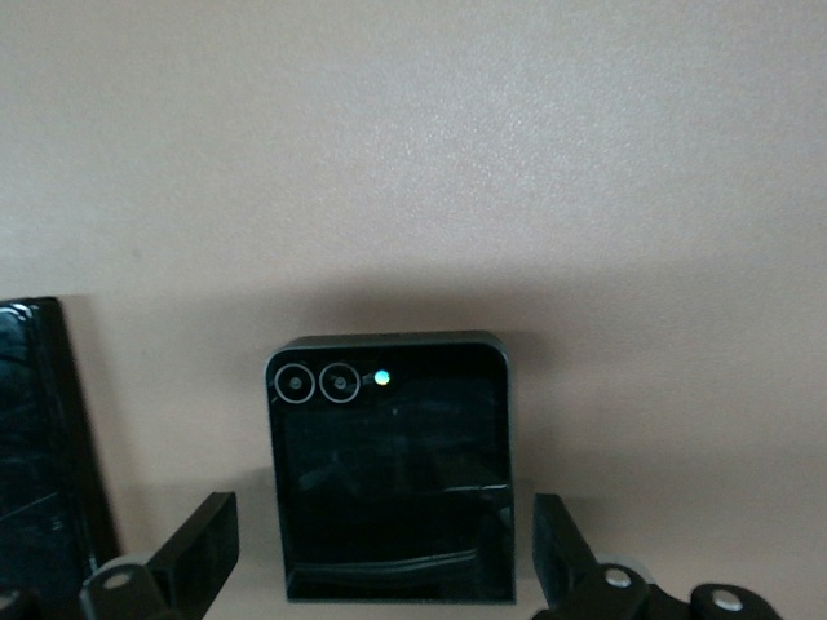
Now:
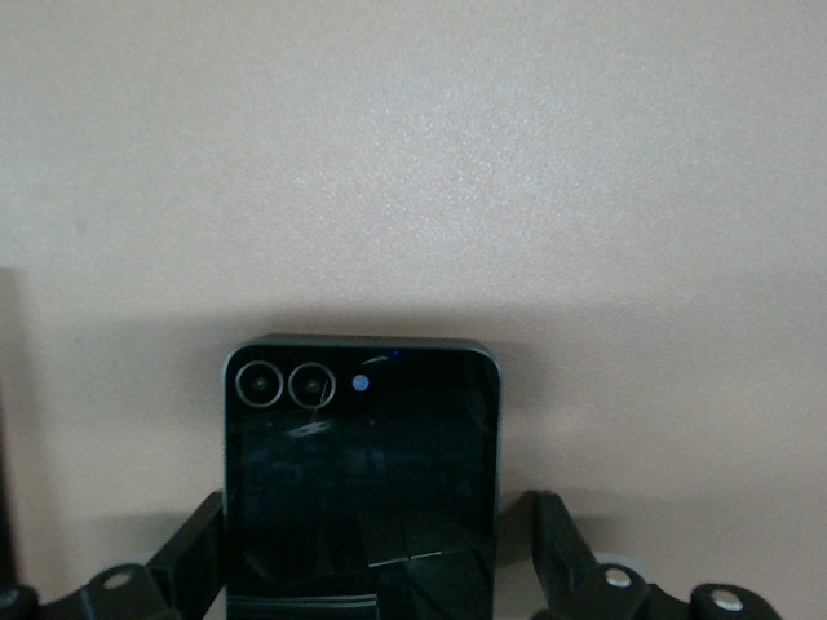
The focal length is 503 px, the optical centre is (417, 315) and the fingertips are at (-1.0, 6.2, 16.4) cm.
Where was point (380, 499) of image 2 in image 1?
[405, 475]
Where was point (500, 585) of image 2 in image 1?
[521, 550]
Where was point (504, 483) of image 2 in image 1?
[518, 456]
